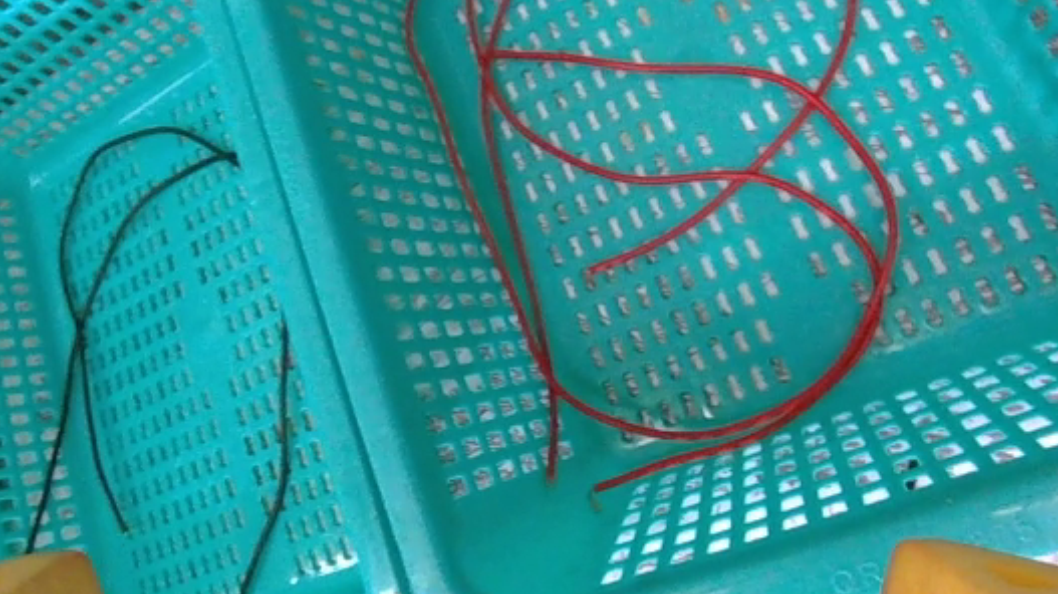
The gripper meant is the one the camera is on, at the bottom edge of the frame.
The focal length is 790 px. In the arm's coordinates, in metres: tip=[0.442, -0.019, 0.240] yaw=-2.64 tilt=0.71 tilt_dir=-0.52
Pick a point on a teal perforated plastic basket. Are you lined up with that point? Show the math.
Teal perforated plastic basket: pixel (970, 432)
Going straight down, the gripper lands at: (722, 465)
Error right in the image ≈ 0.070 m
Error up in the image ≈ 0.012 m
Image right, in the arm's axes = (cos(yaw), sin(yaw)) = (cos(-2.64), sin(-2.64)) = (-0.877, -0.481)
Image up, in the arm's axes = (-sin(yaw), cos(yaw)) = (0.481, -0.877)
Move = error right × image right + error up × image up = 0.070 × (-0.877, -0.481) + 0.012 × (0.481, -0.877) = (-0.056, -0.044) m
New position = tip + move = (0.442, -0.019) + (-0.056, -0.044) = (0.386, -0.063) m
Distance to move = √((-0.056)² + (-0.044)²) = 0.071 m
Lined up (within 0.02 m)? 0.071 ≥ 0.02, so no
